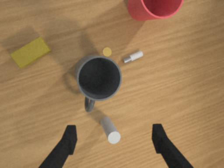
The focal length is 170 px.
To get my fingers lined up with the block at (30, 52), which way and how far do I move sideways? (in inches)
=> 6.2 in to the left.
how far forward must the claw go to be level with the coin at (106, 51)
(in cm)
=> ~23.2 cm.
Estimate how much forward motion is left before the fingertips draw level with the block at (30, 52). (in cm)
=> ~15.8 cm.
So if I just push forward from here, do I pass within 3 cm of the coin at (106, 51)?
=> No.
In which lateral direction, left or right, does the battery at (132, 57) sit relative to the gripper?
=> Right.
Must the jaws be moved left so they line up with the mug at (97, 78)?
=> Yes.
